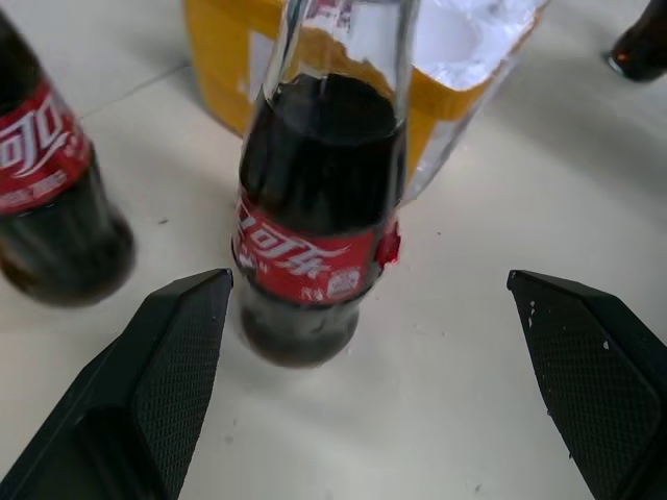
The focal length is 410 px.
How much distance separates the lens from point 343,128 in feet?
0.34

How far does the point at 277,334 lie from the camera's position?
0.18 m

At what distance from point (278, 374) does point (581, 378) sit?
0.14 meters

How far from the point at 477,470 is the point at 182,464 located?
0.15m

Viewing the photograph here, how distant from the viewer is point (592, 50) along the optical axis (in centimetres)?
42.0

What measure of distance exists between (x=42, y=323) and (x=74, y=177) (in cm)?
8.1

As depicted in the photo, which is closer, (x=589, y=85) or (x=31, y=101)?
(x=31, y=101)

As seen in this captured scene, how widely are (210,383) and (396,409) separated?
0.418 ft

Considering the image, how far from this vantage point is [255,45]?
205 millimetres

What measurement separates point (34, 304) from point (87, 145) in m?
0.09

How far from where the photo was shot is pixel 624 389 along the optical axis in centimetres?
6.4

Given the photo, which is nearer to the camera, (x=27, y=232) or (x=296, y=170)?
(x=296, y=170)

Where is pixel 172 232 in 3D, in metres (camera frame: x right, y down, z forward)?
(-0.088, -0.010, 0.224)

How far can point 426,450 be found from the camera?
184mm

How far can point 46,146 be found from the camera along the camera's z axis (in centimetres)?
13.8

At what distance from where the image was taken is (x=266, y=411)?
0.18 metres

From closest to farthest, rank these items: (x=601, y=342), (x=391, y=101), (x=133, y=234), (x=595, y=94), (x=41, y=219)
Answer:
(x=601, y=342), (x=391, y=101), (x=41, y=219), (x=133, y=234), (x=595, y=94)

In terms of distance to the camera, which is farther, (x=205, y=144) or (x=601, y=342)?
(x=205, y=144)

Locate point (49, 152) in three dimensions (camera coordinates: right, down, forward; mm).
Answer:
(-98, -34, 139)

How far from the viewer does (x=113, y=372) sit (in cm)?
6.1

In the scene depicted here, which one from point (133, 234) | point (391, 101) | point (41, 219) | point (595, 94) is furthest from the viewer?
point (595, 94)

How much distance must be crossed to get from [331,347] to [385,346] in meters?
0.03

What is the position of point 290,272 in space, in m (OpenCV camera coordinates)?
(-0.014, 0.007, 0.130)
